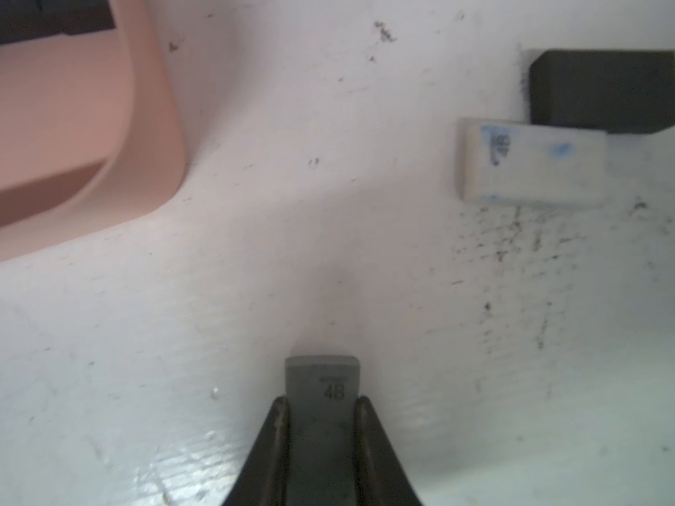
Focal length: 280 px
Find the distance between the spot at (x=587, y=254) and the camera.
110 mm
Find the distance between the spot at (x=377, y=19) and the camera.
106 mm
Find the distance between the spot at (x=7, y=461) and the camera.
91 mm
